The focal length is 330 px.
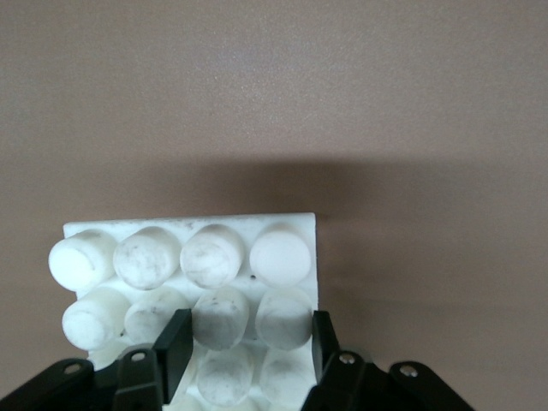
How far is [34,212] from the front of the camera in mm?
170

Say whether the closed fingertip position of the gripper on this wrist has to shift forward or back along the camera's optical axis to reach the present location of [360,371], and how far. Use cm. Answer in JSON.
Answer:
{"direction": "back", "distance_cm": 5.6}

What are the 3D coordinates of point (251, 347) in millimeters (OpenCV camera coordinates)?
(-13, 72, 168)

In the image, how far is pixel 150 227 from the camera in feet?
0.51

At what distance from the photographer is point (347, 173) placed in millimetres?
155

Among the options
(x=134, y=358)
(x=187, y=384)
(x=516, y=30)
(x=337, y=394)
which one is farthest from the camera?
(x=187, y=384)

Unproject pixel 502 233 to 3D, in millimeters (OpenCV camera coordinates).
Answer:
(106, 12, 154)

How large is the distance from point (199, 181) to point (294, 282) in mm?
66

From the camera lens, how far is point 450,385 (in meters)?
0.17

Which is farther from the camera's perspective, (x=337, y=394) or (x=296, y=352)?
(x=296, y=352)

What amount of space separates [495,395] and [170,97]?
22.1 cm

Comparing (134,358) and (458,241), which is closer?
(134,358)

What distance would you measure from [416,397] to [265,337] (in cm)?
7.2

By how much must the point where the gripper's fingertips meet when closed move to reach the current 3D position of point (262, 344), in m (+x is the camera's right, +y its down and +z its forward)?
(0.004, 0.010, 0.004)

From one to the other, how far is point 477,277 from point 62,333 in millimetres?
221

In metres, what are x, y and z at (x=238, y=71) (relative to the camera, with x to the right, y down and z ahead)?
(-0.017, -0.061, 0.149)

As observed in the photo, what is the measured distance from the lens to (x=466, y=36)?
14.0cm

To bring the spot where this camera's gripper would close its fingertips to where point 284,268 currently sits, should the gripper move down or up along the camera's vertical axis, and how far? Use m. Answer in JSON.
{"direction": "up", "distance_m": 0.033}

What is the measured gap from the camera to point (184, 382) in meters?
0.17

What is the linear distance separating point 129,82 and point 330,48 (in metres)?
0.09

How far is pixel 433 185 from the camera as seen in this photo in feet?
0.50

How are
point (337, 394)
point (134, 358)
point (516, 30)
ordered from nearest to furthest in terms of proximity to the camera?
point (337, 394) → point (134, 358) → point (516, 30)

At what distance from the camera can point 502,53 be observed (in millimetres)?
140

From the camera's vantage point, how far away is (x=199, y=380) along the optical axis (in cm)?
15.8

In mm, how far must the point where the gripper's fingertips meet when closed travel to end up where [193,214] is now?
63

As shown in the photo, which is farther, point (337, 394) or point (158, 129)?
point (158, 129)

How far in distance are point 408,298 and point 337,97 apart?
0.10 meters
